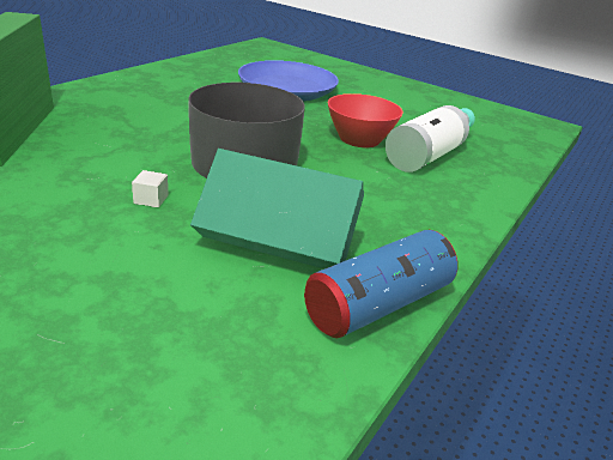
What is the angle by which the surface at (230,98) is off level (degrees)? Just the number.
89
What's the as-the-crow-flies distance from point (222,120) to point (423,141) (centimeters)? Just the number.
25
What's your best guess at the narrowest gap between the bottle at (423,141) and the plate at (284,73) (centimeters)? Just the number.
18
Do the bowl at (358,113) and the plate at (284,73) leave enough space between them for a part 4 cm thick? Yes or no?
Yes
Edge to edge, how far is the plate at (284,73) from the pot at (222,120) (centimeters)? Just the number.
15
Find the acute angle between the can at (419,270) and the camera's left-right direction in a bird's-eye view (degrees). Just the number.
38
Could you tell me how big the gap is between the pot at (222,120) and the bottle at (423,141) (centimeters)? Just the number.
11
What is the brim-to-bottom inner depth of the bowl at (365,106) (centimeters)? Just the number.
4
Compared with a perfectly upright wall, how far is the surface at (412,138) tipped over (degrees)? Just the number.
0
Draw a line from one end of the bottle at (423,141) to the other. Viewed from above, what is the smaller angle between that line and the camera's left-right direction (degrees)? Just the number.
51
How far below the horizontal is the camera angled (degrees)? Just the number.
32
